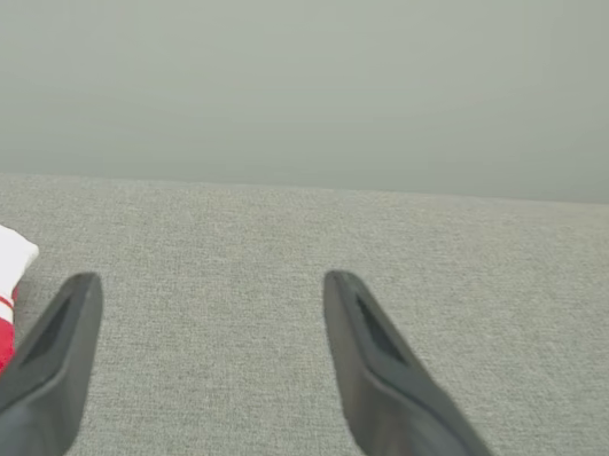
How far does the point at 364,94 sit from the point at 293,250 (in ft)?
1.171

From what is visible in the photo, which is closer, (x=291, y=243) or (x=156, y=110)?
(x=291, y=243)

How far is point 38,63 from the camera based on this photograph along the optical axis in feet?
1.978

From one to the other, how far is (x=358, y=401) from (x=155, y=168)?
64.8 centimetres

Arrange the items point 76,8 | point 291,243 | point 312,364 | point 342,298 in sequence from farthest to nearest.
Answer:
point 76,8
point 291,243
point 312,364
point 342,298

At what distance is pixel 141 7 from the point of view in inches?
23.11

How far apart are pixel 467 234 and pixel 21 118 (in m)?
0.518

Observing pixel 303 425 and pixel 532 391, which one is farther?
pixel 532 391

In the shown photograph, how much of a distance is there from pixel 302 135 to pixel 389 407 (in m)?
0.632

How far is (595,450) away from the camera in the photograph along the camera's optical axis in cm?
27.5

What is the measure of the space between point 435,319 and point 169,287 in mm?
151

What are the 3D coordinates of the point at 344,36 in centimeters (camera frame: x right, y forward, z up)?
(4.1, 63.6, 20.8)

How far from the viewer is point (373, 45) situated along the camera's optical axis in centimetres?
64.6

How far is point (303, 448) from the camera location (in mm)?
245

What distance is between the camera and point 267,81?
25.73 inches

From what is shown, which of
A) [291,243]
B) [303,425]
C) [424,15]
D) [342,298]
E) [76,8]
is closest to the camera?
[342,298]

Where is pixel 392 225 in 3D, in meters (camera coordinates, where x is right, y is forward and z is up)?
(0.062, 0.427, 0.002)

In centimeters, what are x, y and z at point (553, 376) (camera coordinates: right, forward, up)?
(12.5, 31.1, -7.6)

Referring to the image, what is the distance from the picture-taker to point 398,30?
25.21 inches

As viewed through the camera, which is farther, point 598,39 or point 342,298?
point 598,39

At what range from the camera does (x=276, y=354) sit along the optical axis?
288 millimetres

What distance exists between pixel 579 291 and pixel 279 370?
0.210 meters

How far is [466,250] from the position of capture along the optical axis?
15.99 inches
